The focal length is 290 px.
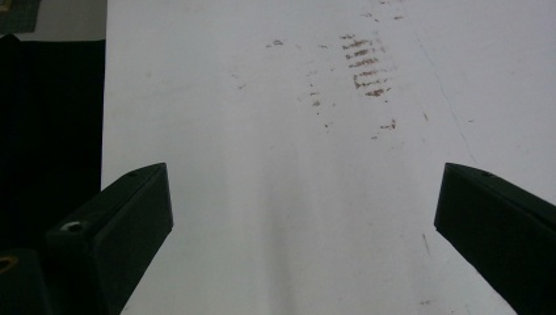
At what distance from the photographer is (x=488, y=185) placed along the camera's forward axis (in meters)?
0.08

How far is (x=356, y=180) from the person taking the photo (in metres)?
0.23

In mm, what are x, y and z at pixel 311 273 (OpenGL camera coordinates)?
(25, -82, -202)

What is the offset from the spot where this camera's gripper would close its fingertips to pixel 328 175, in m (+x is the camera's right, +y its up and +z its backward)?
(0.032, -0.005, -0.114)

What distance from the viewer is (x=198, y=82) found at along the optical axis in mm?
256

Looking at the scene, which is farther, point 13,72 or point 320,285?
point 13,72

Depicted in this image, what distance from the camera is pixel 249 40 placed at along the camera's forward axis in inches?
10.70

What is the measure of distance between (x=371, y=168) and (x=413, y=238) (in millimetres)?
60

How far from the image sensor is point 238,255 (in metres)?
0.21

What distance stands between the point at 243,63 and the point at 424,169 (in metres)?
0.18

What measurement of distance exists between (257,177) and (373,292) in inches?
4.60

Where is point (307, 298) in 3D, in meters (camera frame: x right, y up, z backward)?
(0.021, -0.097, -0.196)

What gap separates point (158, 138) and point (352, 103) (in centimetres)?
16.8

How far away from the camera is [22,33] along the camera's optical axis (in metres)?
1.09

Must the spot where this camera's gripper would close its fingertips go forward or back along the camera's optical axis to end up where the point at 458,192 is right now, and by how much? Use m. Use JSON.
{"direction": "back", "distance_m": 0.026}

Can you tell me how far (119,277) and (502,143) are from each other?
28.6cm

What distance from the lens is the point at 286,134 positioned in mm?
239

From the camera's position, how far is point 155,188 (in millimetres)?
85

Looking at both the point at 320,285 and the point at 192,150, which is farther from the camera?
the point at 192,150

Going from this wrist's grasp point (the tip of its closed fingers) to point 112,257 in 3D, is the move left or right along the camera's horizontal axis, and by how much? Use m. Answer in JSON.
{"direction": "left", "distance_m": 0.046}

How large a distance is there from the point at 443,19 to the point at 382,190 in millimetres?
194

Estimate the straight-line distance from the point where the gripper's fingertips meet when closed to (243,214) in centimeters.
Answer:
11.5

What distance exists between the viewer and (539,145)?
23.7 centimetres

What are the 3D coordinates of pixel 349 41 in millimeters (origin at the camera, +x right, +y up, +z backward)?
(70, 112, -271)

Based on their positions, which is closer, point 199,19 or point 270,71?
point 270,71

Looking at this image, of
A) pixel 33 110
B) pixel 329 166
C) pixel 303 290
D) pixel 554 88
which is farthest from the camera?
pixel 33 110

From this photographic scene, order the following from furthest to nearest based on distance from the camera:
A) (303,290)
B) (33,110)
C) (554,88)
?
(33,110)
(554,88)
(303,290)
